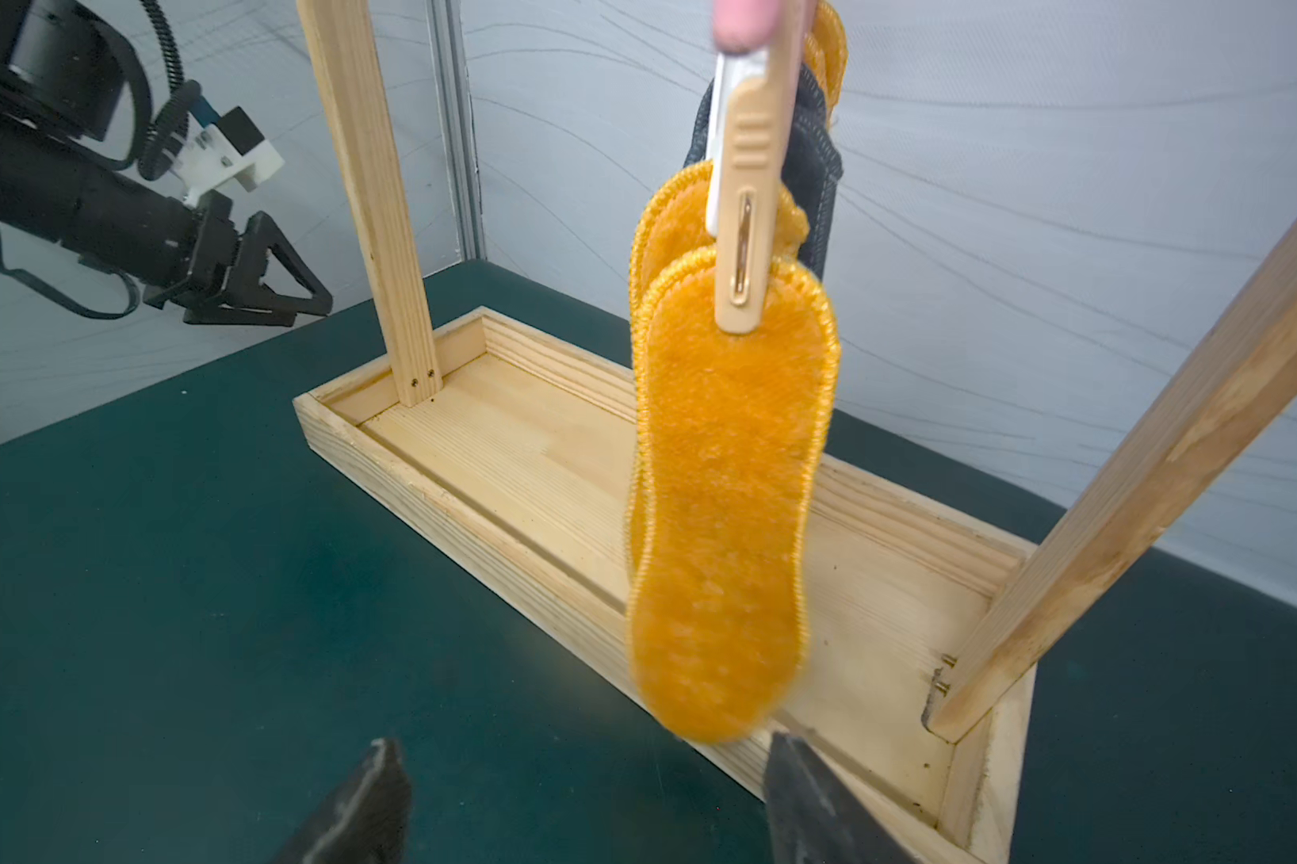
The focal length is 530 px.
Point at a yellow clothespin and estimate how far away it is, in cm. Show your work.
Position in the image: (732, 136)
Opposite edges: (710, 158), (780, 169)
Size in pixels = √((780 - 710)² + (169 - 158)²) = 71 px
Actual size ≈ 1.8 cm
Distance from the camera = focal length · actual size / size in pixels = 530 · 1.8 / 71 = 13.4 cm
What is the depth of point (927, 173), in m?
0.449
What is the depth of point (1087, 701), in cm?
35.3
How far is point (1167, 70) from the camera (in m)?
0.341
